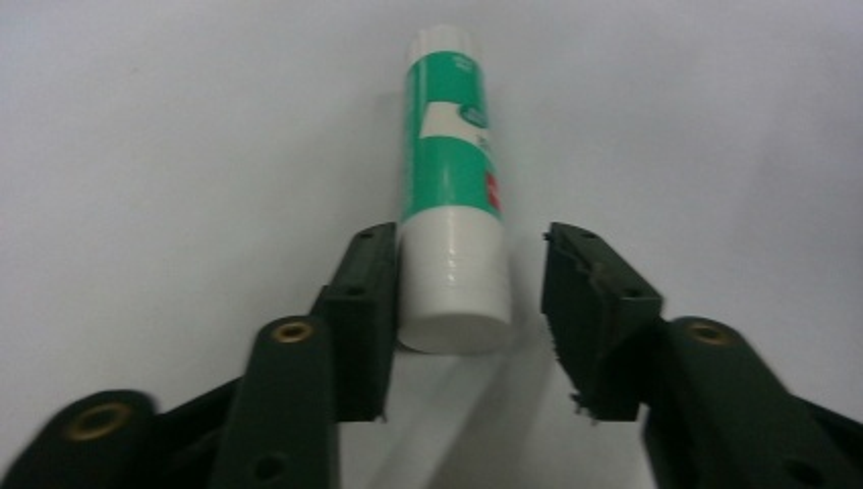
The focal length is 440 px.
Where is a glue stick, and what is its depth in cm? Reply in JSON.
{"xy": [454, 288], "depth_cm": 8.9}
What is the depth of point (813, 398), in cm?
10.3
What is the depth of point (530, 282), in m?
0.118
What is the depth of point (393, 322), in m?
0.087
